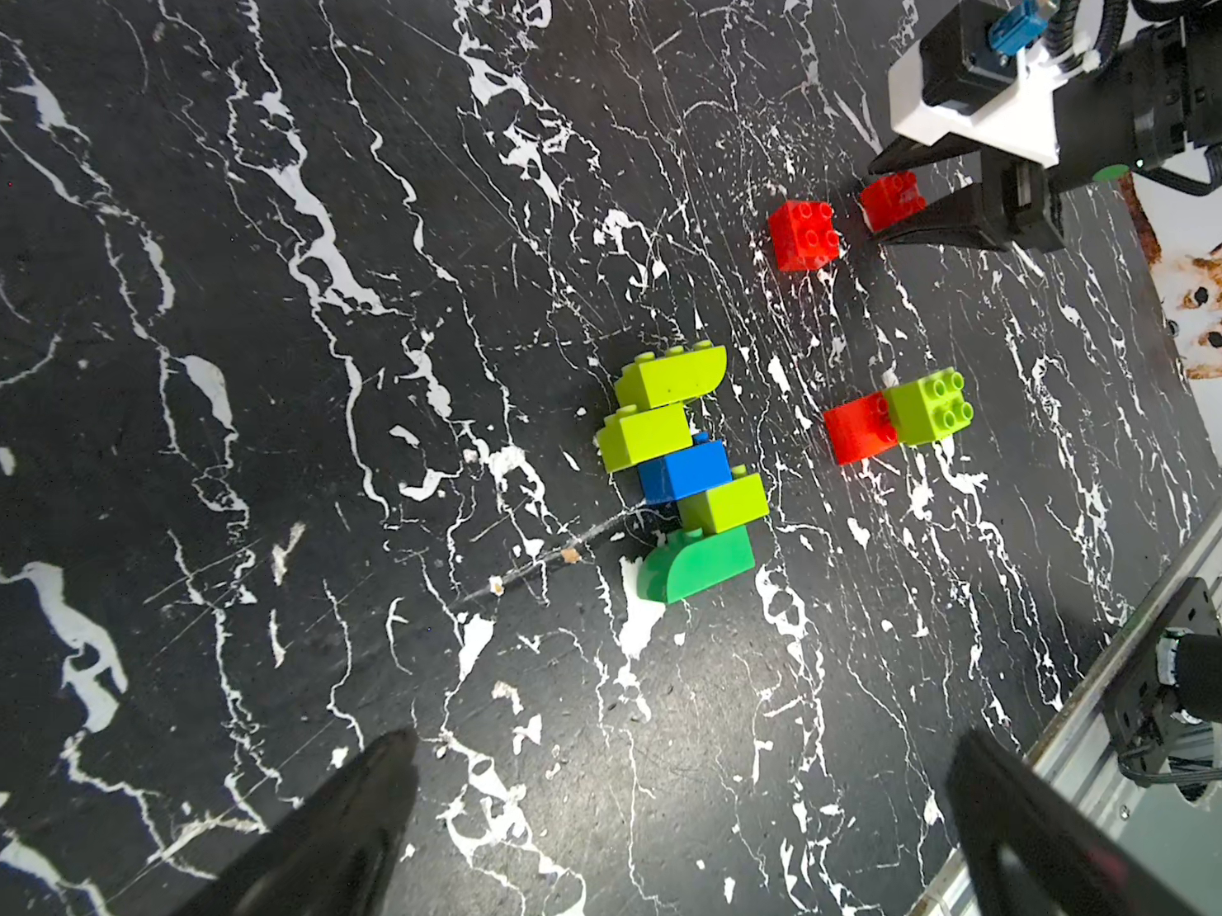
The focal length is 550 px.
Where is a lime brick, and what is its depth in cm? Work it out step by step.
Location: (681, 375)
Opposite edges: (614, 389), (726, 363)
Span in pixels = sqrt((726 - 614)^2 + (389 - 363)^2) = 115 px
Physical span: about 5.3 cm
Distance from the camera = focal length * physical span / span in pixels = 550 * 5.3 / 115 = 25.3 cm
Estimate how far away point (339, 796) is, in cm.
7.5
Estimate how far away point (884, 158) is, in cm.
35.0
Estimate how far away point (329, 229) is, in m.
0.218
